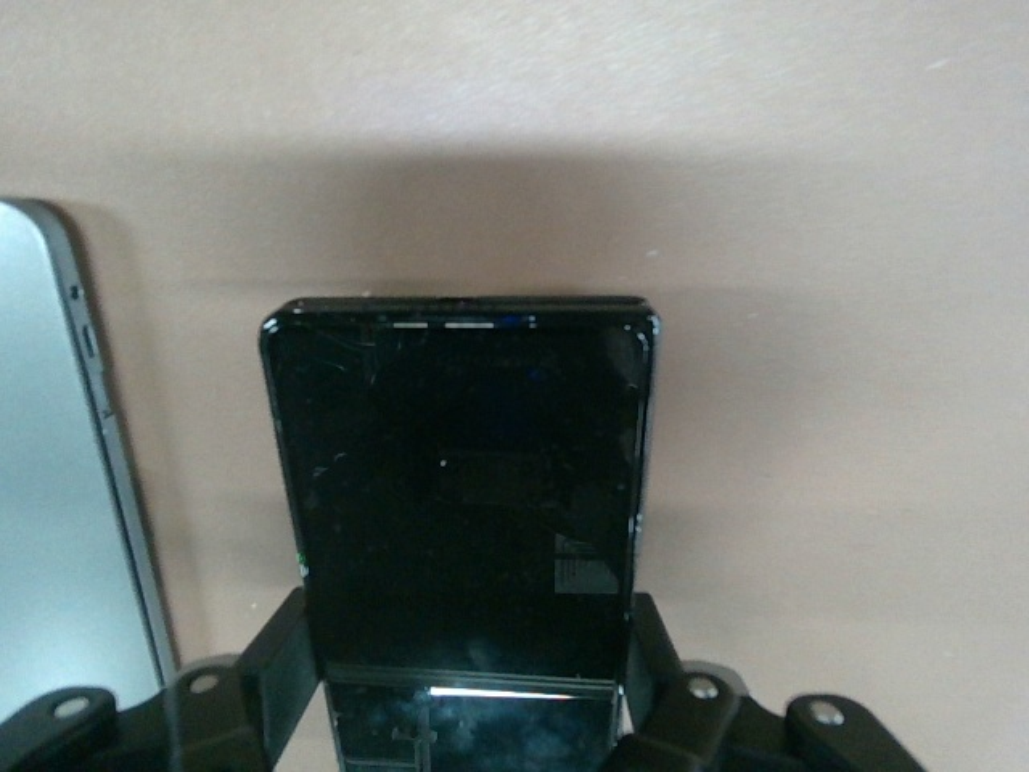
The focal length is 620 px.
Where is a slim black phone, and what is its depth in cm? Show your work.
Position in the image: (462, 435)
Edges: (296, 534), (637, 534)
Apparent size = 637 - 296 = 341 px
Actual size ≈ 7.2 cm
Depth = focal length * actual size / apparent size = 620 * 7.2 / 341 = 13.1 cm
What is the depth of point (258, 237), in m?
0.143
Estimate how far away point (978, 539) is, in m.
0.164
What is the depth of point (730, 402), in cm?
15.3
